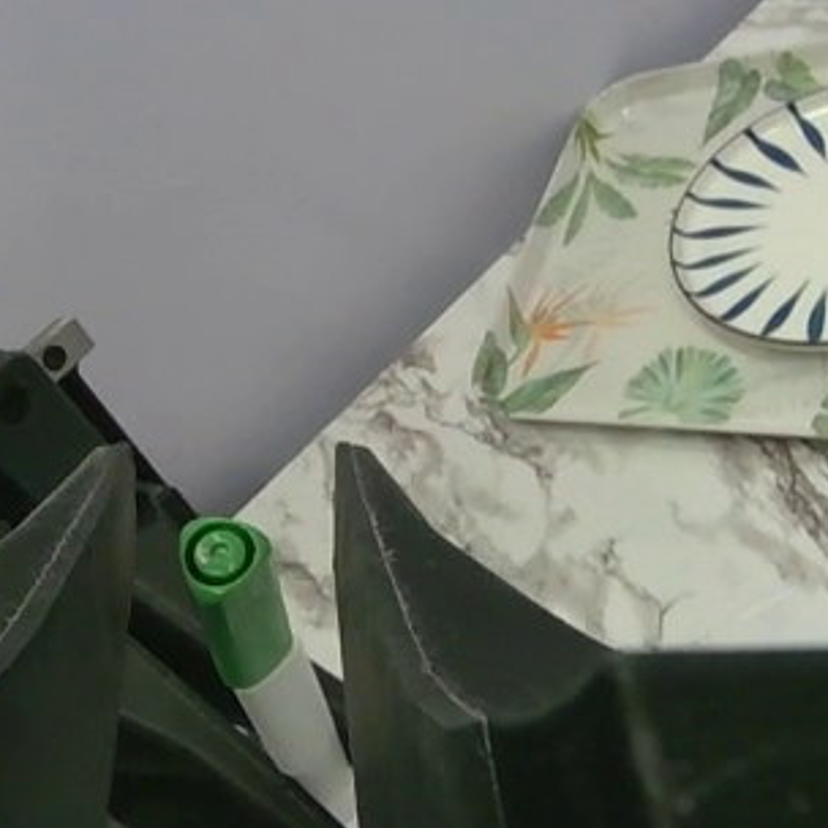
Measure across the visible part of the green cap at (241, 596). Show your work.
True span: about 1.1 cm
Opposite edges: (199, 611), (277, 585)
Span in pixels = sqrt((277 - 199)^2 + (611 - 585)^2) = 82 px
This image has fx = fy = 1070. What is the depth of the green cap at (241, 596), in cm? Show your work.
Distance = focal length * true span / span in pixels = 1070 * 1.1 / 82 = 14.4 cm
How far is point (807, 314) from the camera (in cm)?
58.7
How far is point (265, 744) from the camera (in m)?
0.184
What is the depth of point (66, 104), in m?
0.662
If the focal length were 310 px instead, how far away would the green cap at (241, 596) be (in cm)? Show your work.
Distance = focal length * true span / span in pixels = 310 * 1.1 / 82 = 4.2 cm
